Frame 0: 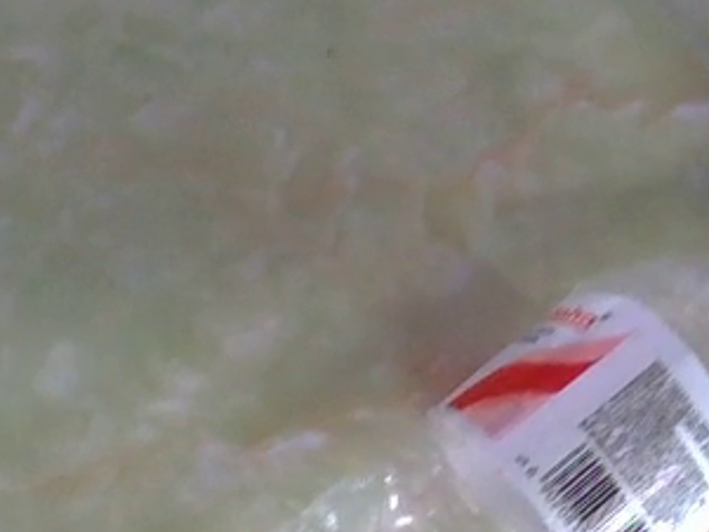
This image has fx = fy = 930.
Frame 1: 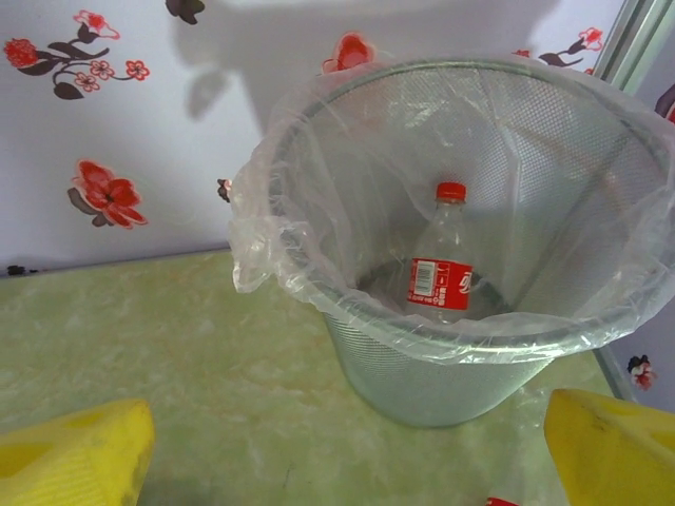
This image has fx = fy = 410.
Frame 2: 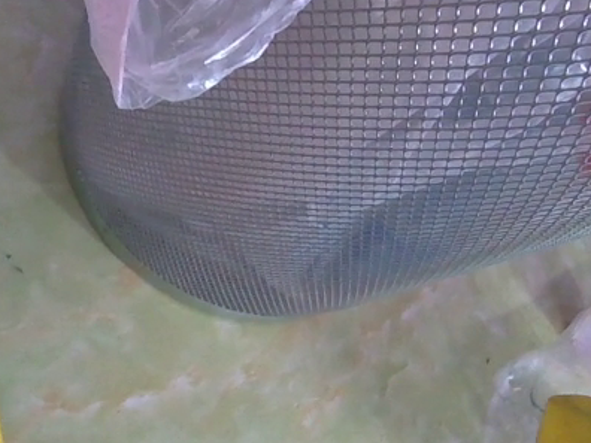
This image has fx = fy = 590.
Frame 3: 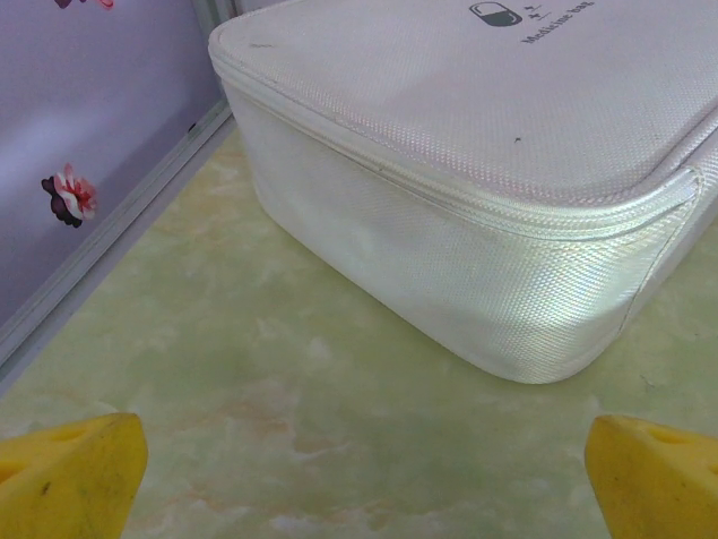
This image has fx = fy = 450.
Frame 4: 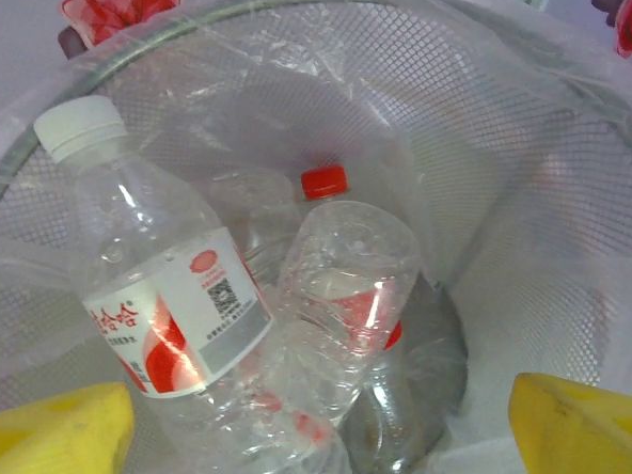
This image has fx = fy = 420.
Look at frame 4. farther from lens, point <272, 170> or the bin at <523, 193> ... point <272, 170>
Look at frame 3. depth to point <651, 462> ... 0.07 m
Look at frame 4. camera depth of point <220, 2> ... 0.19 m
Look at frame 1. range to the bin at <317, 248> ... 0.25 m
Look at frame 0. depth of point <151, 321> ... 0.24 m
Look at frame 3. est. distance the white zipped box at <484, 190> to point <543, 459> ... 0.10 m
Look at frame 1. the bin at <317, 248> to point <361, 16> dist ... 0.25 m
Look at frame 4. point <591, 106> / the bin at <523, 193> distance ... 0.07 m
